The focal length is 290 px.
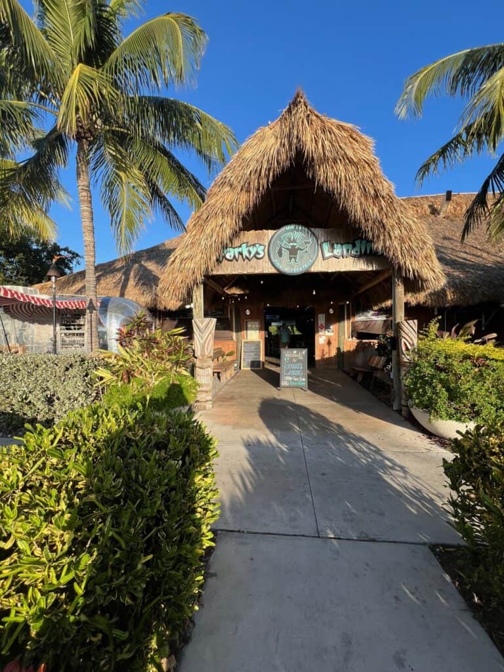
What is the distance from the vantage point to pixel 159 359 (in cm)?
507

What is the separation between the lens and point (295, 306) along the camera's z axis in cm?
1096

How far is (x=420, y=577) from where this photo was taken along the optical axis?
6.35ft

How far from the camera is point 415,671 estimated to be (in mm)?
1395

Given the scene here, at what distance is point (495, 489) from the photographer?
166cm

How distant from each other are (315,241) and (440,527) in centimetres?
481

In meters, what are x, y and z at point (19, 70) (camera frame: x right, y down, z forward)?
(-4.61, -5.26, 5.75)

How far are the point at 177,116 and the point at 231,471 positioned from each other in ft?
24.5

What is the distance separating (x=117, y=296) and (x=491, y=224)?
471 inches

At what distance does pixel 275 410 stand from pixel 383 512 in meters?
3.18

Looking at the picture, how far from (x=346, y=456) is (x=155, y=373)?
311cm

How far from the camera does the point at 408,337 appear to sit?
17.0ft

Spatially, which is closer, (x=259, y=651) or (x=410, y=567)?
(x=259, y=651)

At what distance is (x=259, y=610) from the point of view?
5.58 ft

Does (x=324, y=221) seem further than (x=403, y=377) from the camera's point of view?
Yes

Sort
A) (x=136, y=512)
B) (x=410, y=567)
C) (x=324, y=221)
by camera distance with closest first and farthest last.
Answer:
(x=136, y=512), (x=410, y=567), (x=324, y=221)

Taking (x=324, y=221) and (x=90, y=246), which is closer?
(x=90, y=246)

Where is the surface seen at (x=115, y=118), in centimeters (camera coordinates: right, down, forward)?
(-296, -472, 631)

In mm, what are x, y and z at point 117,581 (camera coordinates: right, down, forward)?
(-495, 903, 1067)

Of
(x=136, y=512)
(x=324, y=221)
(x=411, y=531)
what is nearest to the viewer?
(x=136, y=512)

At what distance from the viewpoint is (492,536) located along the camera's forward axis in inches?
58.4

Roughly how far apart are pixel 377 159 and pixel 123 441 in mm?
5875

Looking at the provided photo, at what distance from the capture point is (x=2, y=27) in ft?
17.2
